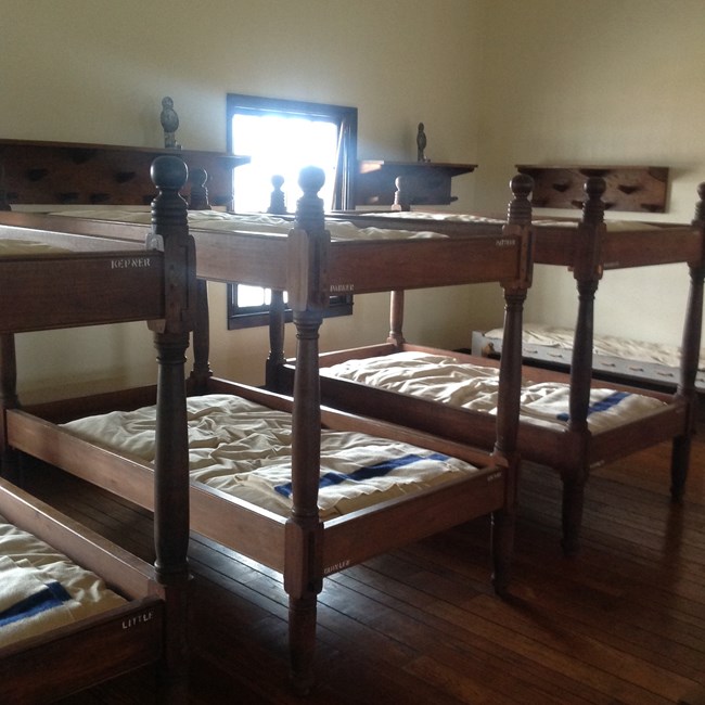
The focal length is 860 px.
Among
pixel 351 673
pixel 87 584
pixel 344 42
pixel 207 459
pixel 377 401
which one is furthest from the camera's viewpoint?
pixel 344 42

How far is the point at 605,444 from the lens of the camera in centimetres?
303

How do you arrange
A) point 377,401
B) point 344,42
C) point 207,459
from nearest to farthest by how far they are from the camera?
point 207,459
point 377,401
point 344,42

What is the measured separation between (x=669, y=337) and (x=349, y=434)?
2991 mm

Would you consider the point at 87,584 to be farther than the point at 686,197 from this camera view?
No

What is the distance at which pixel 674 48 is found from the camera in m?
4.99

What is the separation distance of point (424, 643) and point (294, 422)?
78 centimetres

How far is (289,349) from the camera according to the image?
5.01 meters

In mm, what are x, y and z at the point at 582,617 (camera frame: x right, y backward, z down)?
(685, -2557, 788)

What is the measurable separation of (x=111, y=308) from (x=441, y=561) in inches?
67.8

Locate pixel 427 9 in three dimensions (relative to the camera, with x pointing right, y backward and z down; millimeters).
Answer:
(477, -5445, -2174)

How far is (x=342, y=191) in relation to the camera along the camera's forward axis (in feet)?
17.0

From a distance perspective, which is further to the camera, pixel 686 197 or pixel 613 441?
pixel 686 197

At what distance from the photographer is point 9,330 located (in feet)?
4.84

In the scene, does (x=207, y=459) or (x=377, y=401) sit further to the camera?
(x=377, y=401)

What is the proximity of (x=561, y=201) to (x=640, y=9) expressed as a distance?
1.20 meters

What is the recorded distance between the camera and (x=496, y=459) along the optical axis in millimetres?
2664

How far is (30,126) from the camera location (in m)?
3.71

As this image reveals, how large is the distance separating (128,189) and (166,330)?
8.52 ft

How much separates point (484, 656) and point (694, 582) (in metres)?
0.88

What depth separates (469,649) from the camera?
7.77ft

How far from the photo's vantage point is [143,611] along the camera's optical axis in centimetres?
173

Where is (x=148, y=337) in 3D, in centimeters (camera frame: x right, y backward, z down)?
(-102, -427, -7)
